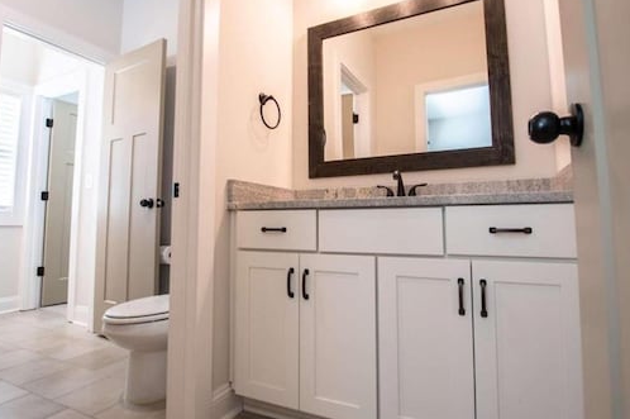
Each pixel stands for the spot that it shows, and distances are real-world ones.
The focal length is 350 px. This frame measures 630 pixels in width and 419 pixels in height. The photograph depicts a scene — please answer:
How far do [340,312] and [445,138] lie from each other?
1024 millimetres

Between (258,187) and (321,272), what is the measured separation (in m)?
0.59

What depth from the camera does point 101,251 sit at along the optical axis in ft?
8.65

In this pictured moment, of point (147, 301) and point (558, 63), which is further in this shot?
point (147, 301)

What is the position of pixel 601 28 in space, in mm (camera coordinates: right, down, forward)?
(305, -194, 377)

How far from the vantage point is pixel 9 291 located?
3326 mm

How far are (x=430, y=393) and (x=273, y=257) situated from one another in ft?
2.41

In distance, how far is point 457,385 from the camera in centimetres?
117

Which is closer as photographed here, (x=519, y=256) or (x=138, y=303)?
(x=519, y=256)

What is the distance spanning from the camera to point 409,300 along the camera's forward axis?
1.24 metres

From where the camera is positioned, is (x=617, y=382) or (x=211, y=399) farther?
(x=211, y=399)

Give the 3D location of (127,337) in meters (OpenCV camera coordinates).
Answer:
(-0.83, 0.56, 1.58)

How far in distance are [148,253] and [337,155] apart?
1450 mm

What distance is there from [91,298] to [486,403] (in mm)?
2771

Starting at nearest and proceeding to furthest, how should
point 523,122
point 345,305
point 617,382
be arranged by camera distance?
point 617,382, point 345,305, point 523,122

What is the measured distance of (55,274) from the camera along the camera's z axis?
3590 mm

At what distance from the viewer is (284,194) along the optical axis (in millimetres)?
1986

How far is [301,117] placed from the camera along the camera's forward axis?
2.11 meters

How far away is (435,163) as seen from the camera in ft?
5.83

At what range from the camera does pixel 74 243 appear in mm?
2915

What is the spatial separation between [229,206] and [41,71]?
3.43m

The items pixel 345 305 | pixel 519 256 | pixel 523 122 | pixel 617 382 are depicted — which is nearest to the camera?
pixel 617 382

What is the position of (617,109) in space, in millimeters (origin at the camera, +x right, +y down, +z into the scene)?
(302, -101, 357)
